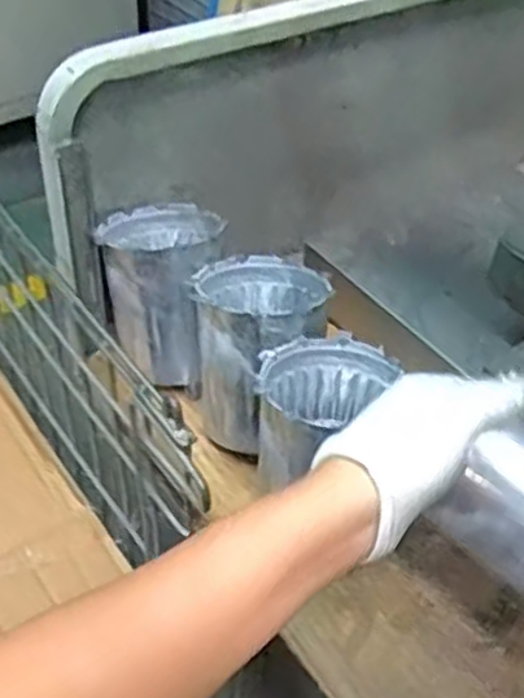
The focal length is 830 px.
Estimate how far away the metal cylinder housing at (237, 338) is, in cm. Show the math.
Opposite edges: (255, 254), (255, 456)
Real size: about 14.7 cm
Size in the image = 456 - 254 = 202 px
Distance from the camera = focal length * real size / size in the image = 830 * 14.7 / 202 = 60.4 cm
